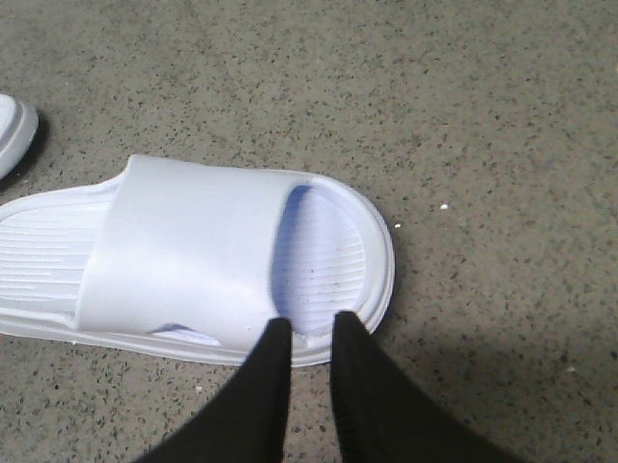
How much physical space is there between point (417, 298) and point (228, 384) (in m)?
0.15

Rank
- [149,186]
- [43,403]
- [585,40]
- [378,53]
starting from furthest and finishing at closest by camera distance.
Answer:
[378,53] → [585,40] → [43,403] → [149,186]

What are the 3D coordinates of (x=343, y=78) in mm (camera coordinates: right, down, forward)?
(19, -89, 295)

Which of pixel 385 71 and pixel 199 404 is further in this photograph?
pixel 385 71

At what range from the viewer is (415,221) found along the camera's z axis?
0.772ft

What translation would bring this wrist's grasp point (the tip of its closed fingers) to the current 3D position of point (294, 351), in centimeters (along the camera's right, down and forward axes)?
(-0.8, 2.2, 7.9)

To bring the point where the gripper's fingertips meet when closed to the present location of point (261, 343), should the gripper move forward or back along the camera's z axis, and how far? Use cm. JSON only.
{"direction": "back", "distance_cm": 2.0}

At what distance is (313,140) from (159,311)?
0.439 feet

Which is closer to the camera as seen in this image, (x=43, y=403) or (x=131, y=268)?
(x=131, y=268)

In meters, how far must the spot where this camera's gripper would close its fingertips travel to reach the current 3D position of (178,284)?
0.10

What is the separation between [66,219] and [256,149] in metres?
0.11

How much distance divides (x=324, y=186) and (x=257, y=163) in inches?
2.58

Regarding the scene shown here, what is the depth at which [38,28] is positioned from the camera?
42.0 centimetres

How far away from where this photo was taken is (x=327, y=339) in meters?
0.19

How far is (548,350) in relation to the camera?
0.19 metres

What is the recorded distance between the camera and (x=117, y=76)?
356 millimetres

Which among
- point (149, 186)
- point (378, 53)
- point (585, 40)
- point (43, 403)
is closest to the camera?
point (149, 186)

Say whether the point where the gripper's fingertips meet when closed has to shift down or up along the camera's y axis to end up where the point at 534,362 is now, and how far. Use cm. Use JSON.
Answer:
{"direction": "down", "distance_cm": 2.4}

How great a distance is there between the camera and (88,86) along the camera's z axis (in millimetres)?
359

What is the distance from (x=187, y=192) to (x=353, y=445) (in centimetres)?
15.5

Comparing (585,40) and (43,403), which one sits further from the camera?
(585,40)

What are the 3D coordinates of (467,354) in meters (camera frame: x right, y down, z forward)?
(0.065, 0.056, 0.199)

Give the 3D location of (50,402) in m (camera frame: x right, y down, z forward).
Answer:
(-0.131, 0.090, 0.238)

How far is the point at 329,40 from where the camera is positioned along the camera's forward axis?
1.033 ft

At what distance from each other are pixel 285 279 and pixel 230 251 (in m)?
0.03

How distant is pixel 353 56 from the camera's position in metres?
0.30

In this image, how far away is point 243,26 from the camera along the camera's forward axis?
0.35m
